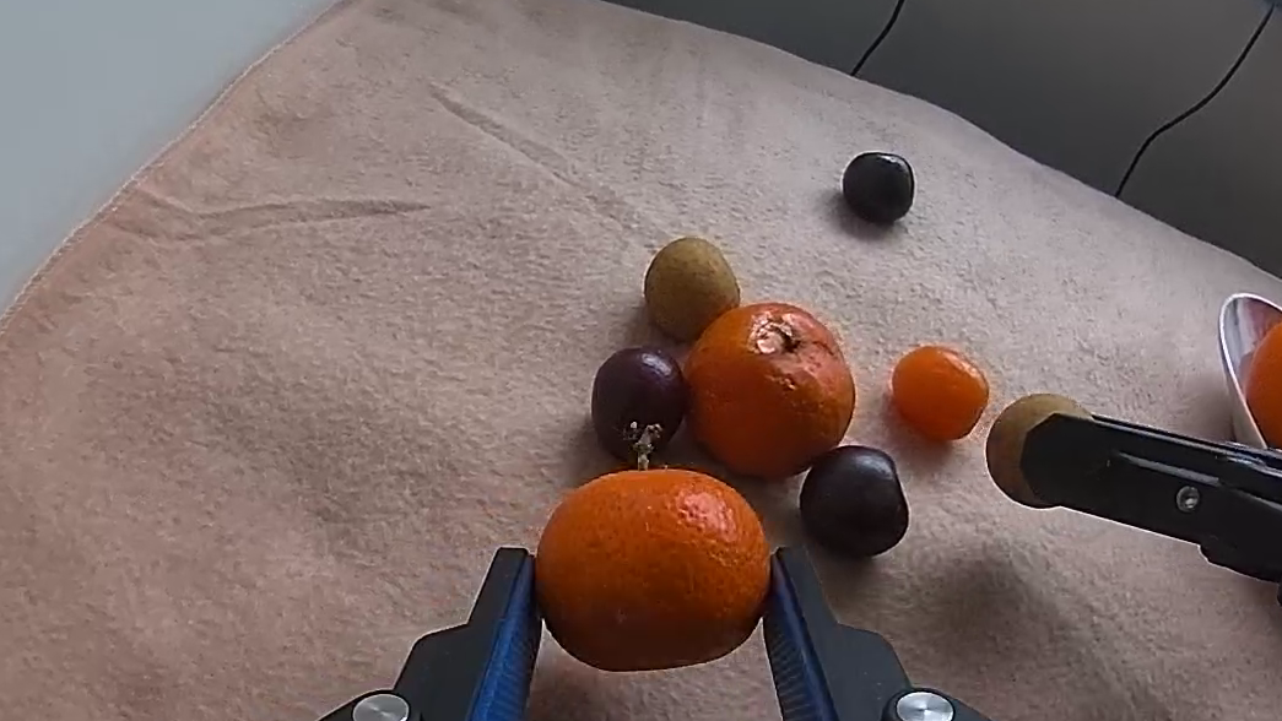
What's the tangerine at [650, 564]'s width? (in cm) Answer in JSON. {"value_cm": 3.5}
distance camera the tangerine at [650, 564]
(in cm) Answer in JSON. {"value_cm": 10.5}
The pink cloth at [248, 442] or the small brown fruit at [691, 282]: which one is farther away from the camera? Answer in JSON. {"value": "small brown fruit"}
